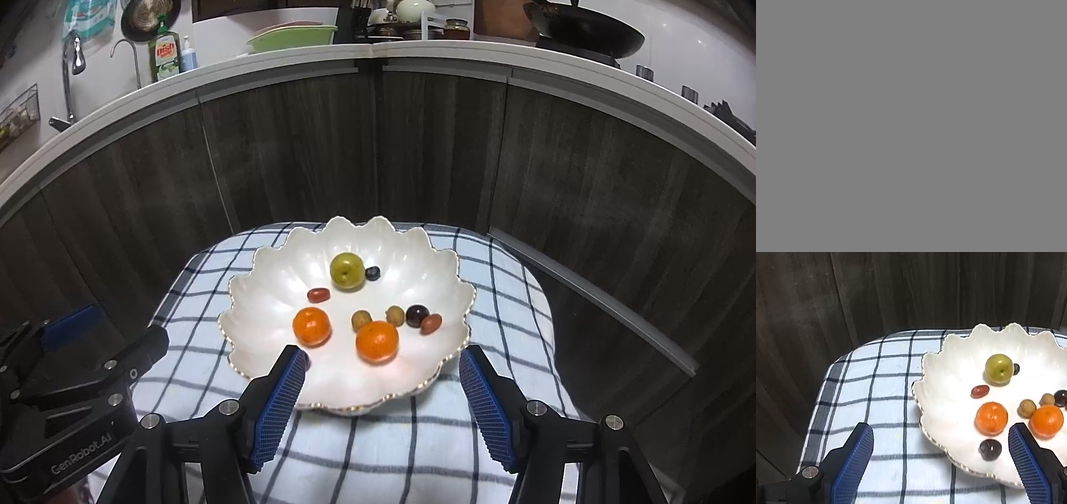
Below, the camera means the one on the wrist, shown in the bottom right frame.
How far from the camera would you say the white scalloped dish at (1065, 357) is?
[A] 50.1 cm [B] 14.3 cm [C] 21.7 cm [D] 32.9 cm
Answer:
D
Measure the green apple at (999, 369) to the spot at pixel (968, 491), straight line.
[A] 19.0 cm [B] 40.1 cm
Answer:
A
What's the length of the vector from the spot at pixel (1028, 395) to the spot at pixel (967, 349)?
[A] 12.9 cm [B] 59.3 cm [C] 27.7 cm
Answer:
A
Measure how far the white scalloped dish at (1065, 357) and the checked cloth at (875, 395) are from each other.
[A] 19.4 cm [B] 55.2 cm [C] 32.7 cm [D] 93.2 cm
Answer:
C
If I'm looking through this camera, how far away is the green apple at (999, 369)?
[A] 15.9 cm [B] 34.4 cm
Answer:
B
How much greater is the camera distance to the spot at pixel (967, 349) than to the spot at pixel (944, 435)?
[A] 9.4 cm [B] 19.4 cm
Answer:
A
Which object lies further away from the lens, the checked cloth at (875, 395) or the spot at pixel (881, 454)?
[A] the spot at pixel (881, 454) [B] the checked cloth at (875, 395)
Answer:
B
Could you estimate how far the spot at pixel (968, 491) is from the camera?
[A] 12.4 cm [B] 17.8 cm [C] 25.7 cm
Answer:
C
